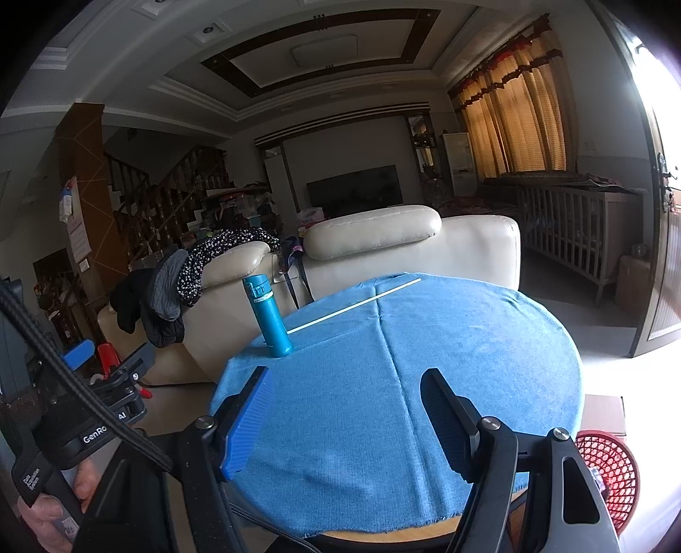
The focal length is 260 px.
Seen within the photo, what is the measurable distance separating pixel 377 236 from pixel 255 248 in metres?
0.501

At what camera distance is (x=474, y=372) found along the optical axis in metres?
0.434

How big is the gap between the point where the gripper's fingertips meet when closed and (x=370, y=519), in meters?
0.264

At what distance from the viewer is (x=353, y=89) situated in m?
3.246

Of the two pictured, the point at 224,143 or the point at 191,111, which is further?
the point at 224,143

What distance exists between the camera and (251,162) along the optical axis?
4.210 m

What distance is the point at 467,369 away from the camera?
0.449 m

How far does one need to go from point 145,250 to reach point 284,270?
88.06 inches

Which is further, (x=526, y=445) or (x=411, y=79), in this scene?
(x=411, y=79)

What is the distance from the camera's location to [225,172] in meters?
4.183

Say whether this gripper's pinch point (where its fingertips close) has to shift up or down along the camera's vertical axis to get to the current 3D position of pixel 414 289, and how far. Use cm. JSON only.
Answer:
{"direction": "up", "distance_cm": 7.1}

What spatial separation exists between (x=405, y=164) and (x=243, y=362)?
457.2 cm

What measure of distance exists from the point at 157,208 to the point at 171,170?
70.5cm

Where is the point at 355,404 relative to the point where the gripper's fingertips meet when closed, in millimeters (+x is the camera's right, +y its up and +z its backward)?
(18, -152, -312)

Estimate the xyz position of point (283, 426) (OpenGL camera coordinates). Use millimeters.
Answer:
(-111, -228, -422)

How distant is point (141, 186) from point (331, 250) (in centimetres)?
442.2

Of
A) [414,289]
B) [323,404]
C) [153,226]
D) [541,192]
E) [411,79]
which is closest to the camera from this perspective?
[323,404]

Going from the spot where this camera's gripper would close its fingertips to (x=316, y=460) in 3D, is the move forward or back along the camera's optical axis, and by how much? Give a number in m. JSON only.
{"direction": "forward", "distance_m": 0.214}

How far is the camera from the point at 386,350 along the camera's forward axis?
1.881ft

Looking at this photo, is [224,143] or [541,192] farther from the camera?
[224,143]

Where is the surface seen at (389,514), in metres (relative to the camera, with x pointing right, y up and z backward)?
(0.055, -0.268, -0.240)

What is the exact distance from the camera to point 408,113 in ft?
12.181

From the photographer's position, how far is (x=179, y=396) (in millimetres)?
1474

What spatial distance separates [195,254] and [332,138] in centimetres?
412.4

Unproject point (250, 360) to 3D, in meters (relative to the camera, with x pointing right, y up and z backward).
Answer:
(-0.251, -0.161, -0.650)

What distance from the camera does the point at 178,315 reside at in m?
0.987

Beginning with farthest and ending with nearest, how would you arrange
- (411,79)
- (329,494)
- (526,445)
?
(411,79)
(329,494)
(526,445)
